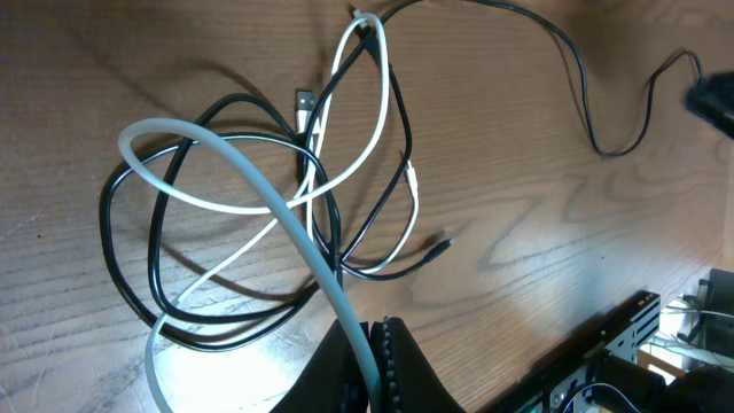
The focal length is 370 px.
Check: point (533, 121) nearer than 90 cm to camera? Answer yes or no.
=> Yes.
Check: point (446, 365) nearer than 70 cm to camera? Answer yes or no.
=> Yes.
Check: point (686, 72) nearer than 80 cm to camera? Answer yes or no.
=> Yes.
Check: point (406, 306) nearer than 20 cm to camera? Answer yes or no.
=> No.
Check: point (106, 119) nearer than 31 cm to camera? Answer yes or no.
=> Yes.
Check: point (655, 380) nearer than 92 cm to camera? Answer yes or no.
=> Yes.
